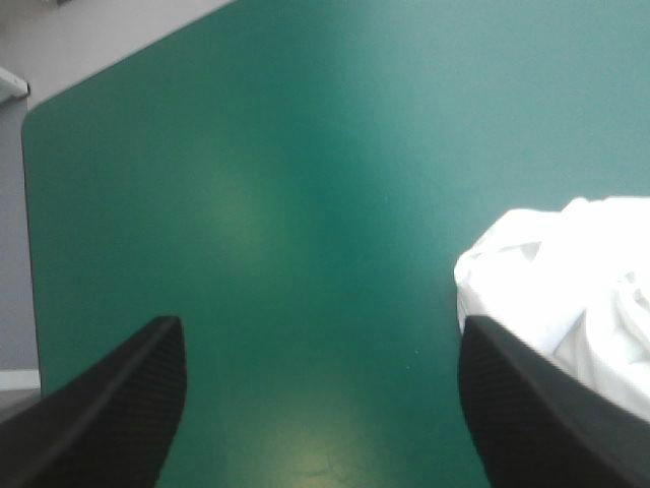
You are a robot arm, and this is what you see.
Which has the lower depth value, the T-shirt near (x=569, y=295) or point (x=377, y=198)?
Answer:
Between the T-shirt near (x=569, y=295) and point (x=377, y=198), the one more in the foreground is the T-shirt near (x=569, y=295).
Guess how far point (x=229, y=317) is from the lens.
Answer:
From where the picture was taken, point (x=229, y=317) is about 457 mm away.
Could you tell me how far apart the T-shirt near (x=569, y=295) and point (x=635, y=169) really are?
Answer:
The distance from the T-shirt near (x=569, y=295) to point (x=635, y=169) is 112 mm.
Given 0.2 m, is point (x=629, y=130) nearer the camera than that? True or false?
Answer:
False
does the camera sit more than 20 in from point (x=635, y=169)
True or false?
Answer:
False
